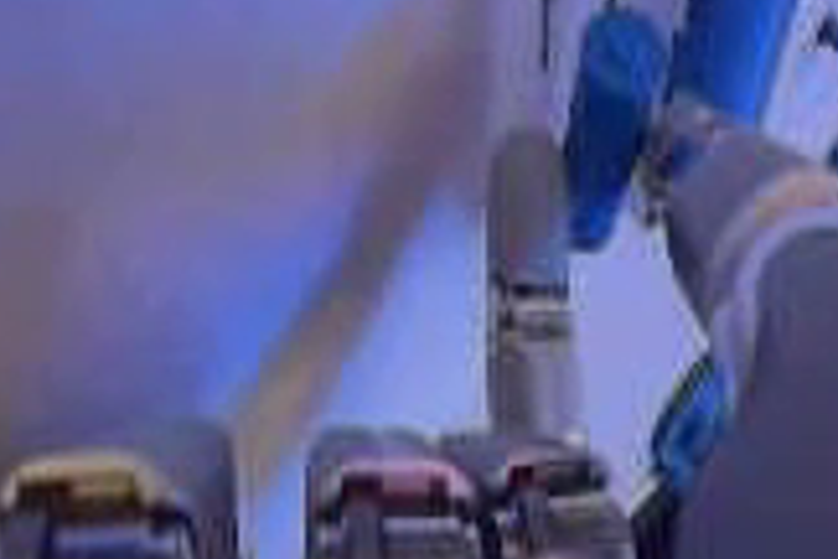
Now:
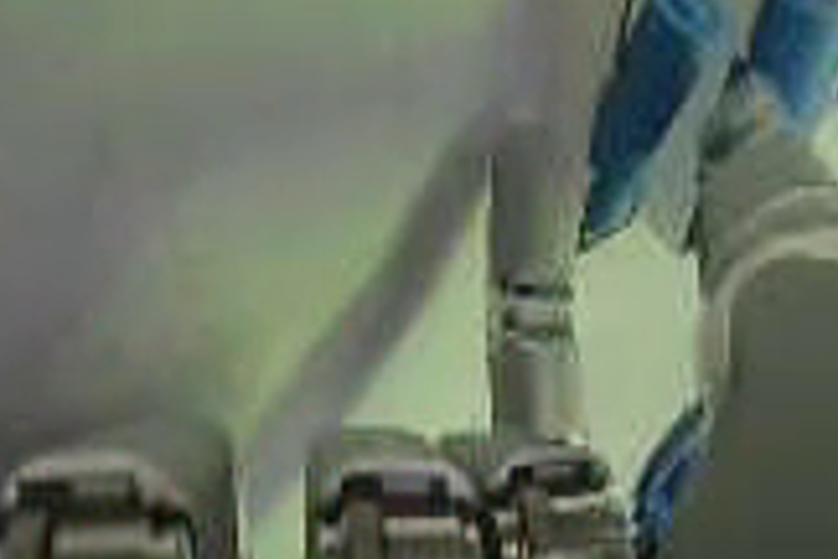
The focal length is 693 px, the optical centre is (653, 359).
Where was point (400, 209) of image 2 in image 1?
[352, 222]
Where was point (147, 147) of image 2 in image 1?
[102, 215]
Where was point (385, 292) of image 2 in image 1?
[348, 298]
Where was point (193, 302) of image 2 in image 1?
[165, 337]
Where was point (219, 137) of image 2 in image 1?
[167, 193]
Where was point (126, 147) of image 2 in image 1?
[84, 219]
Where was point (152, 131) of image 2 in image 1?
[105, 202]
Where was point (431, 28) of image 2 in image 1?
[357, 56]
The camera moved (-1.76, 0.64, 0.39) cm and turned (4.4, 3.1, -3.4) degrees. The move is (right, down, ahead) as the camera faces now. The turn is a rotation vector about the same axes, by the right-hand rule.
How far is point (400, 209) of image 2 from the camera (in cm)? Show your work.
Same point in image 1: (352, 222)
Lens distortion: too large to triangulate
Depth by eye ≈ 11.7 cm
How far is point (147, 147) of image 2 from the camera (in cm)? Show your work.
Same point in image 1: (102, 215)
Lens distortion: too large to triangulate
Depth by eye ≈ 7.3 cm
